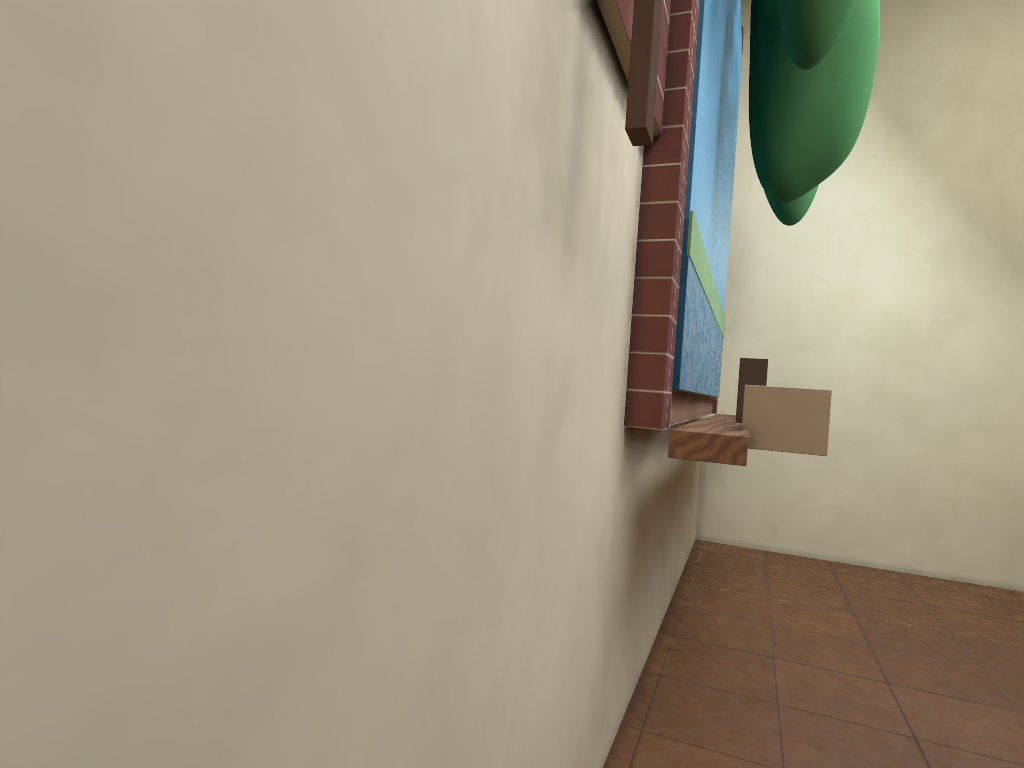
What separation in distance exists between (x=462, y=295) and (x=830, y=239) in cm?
374.9

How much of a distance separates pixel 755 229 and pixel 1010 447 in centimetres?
189.0

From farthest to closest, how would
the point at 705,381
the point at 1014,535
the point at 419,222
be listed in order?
the point at 1014,535 > the point at 705,381 > the point at 419,222

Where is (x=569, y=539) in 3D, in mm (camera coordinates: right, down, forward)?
(101, 274, 1037)

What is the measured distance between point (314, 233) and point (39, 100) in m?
0.167

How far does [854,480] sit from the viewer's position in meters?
3.562

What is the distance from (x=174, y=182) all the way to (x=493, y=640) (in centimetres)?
63.0

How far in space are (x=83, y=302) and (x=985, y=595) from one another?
410.6cm

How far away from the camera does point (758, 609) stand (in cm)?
266.2

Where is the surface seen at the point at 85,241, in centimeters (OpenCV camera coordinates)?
(-19.1, -6.4, 26.3)

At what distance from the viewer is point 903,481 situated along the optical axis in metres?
3.467

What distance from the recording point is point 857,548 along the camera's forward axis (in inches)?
139.57

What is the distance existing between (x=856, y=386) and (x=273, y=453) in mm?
3907

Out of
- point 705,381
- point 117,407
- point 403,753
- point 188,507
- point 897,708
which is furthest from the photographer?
point 705,381

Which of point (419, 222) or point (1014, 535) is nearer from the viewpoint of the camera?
point (419, 222)

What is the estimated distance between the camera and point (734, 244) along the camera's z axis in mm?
3860

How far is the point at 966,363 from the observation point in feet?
11.055

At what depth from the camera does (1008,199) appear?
331.9cm

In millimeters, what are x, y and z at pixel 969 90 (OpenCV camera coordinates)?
(2648, -1699, 3404)

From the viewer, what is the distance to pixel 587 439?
1.108m

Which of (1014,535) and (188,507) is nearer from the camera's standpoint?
(188,507)

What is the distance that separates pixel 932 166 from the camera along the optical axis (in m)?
3.461

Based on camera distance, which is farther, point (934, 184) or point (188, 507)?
point (934, 184)
